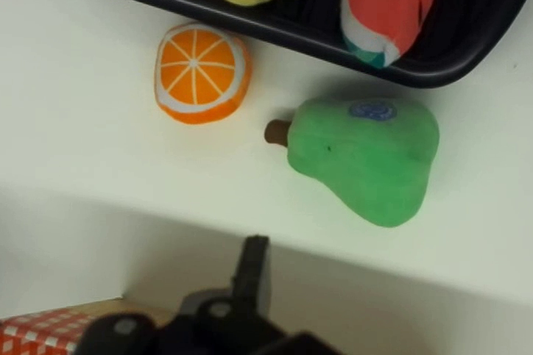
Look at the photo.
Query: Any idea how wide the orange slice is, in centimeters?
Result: 5.2 cm
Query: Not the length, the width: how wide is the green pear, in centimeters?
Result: 7.8 cm
